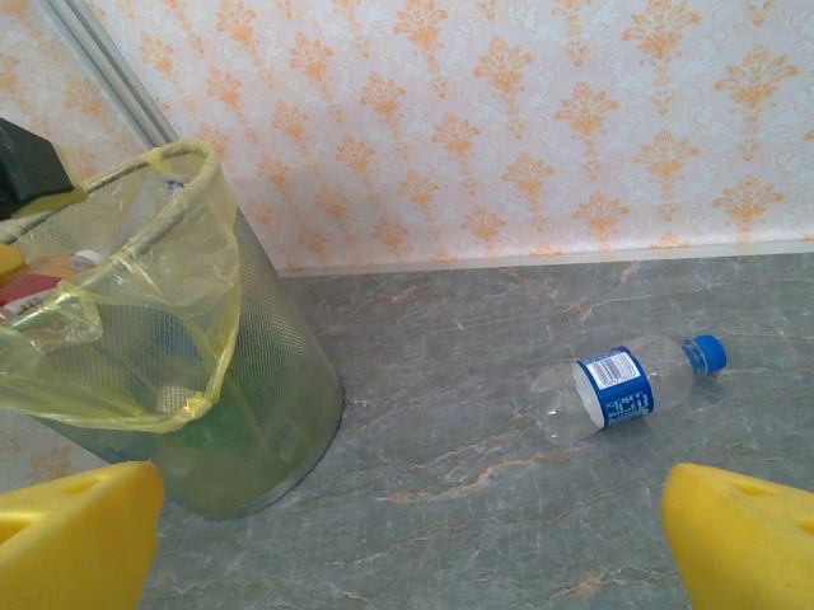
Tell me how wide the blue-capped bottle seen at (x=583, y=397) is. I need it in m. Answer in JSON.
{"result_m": 0.055}
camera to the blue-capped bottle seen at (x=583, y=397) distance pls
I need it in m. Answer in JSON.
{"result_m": 0.388}
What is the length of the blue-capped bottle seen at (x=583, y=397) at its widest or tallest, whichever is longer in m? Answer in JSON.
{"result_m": 0.157}
